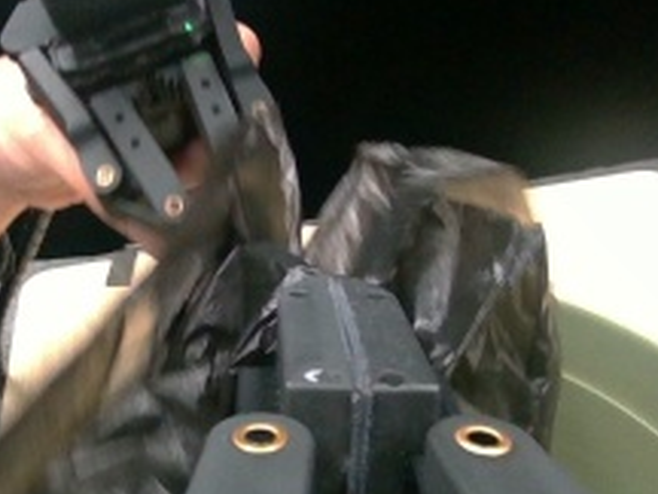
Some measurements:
i need the depth for the spot at pixel (65, 65)
Around 20 cm

Can you tell how far the spot at pixel (440, 126) is from the camera?
Around 135 cm

Does the spot at pixel (610, 22) appear closer to the camera than the spot at pixel (269, 102) in this picture? Reply YES or NO.
NO

Looking at this photo, what's the depth of the spot at pixel (297, 22)?
Around 115 cm

What's the length of the vector from the spot at pixel (635, 144) to the spot at pixel (65, 65)?
Around 149 cm

